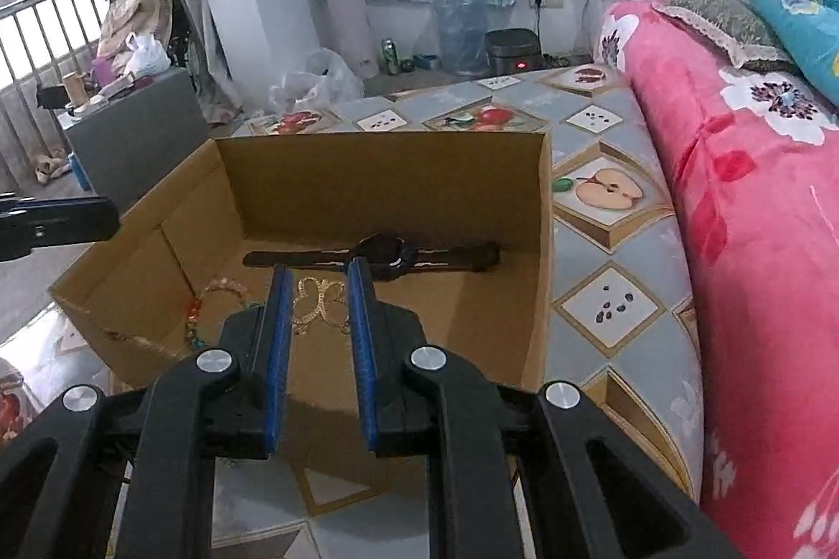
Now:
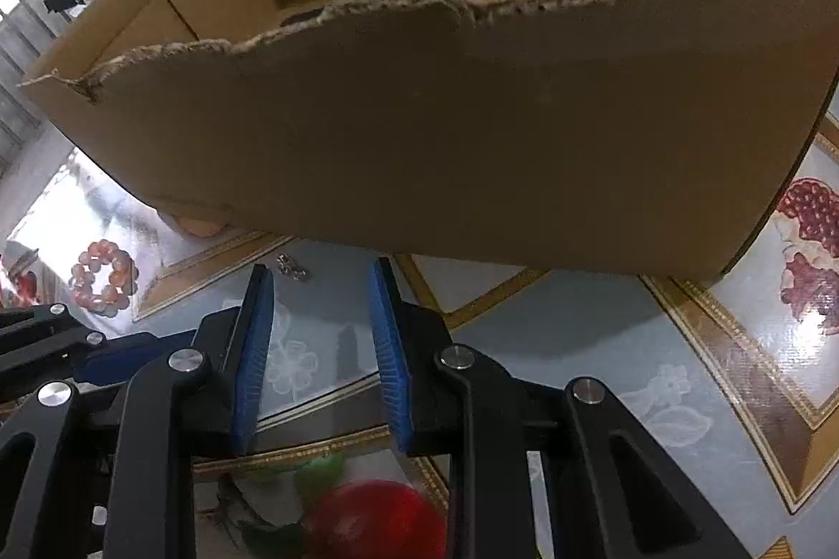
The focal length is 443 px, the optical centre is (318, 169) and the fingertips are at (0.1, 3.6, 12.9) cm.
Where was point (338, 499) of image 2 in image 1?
out of view
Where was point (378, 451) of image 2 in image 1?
out of view
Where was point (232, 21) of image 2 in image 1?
[208, 251]
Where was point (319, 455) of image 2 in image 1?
out of view
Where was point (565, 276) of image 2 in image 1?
[389, 497]
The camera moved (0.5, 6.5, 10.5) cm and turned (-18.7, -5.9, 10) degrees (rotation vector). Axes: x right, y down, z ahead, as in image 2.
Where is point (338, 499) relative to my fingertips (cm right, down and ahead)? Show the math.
In image 1: out of view, so can't triangulate
Depth by eye: about 11.9 cm
Right of the camera: about 0.7 cm
Down from the camera: about 11.1 cm
From the fingertips = (right, down, depth) - fingertips = (0.7, 11.1, 11.9) - (0.1, 3.6, 12.9) = (0.6, 7.5, -1.0) cm
Would closing now pinch that exact spot? no
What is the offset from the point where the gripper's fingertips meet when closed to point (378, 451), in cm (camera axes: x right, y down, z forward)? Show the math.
In image 1: out of view, so can't triangulate
Depth by eye: about 12.5 cm
Right of the camera: about 2.0 cm
Down from the camera: about 9.4 cm
From the fingertips = (right, down, depth) - fingertips = (2.0, 9.4, 12.5) - (0.1, 3.6, 12.9) = (1.9, 5.8, -0.4) cm
Would closing now pinch that exact spot? no
